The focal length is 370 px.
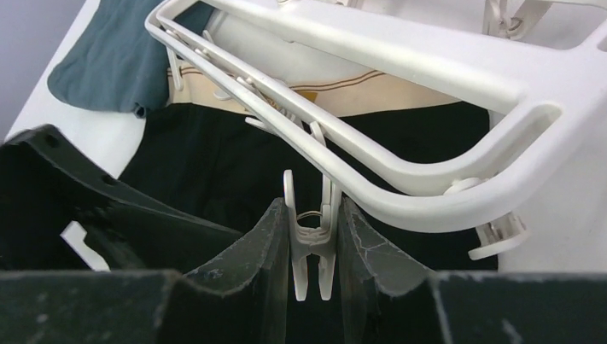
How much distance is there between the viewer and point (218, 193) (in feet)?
0.981

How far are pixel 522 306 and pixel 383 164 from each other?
0.321 ft

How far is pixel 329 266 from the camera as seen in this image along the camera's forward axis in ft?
0.460

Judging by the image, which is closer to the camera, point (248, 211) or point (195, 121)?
point (248, 211)

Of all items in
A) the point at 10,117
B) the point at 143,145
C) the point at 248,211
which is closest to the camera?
the point at 248,211

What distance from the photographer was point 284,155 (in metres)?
0.280

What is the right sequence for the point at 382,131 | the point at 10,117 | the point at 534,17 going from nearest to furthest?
the point at 534,17
the point at 382,131
the point at 10,117

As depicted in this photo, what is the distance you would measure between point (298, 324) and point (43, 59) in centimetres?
60.5

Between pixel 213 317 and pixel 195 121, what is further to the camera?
pixel 195 121

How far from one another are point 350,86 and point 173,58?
0.577ft

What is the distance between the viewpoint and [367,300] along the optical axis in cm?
7.0

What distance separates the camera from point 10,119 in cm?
59.1

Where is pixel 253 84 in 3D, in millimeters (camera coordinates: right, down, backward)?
(-27, -48, -203)

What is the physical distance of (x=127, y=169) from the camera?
1.200 ft

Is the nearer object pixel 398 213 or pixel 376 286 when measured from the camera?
pixel 376 286

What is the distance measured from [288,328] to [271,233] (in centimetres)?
16.0

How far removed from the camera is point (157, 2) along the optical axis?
0.374 m

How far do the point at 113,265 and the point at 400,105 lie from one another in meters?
0.202

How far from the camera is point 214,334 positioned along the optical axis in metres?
0.050

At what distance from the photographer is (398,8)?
0.901 feet

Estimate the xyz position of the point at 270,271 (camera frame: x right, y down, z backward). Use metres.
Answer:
(-0.008, 0.024, -0.089)

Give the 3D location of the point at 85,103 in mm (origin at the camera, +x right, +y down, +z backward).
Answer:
(-243, -76, -417)

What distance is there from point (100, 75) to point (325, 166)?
36.7cm
